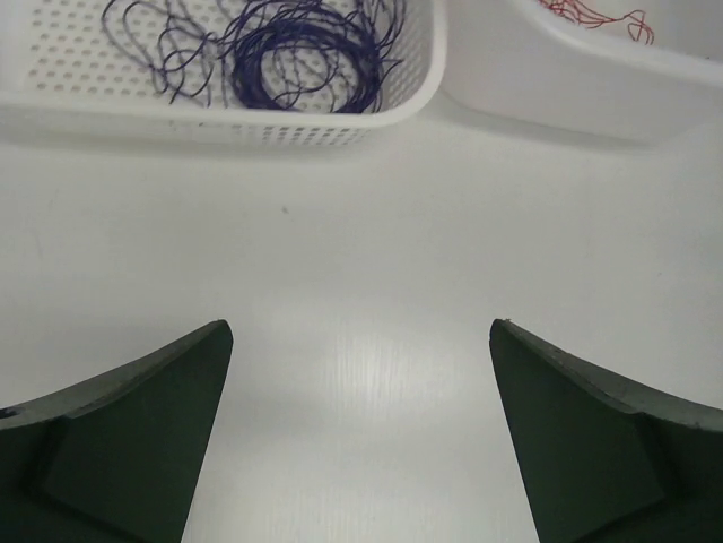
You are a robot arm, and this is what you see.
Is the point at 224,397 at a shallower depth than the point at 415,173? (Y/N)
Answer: Y.
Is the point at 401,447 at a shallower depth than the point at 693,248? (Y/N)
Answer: Y.
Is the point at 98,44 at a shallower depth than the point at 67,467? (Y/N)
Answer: N.
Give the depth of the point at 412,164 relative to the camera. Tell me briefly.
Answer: About 40.7 cm from the camera.
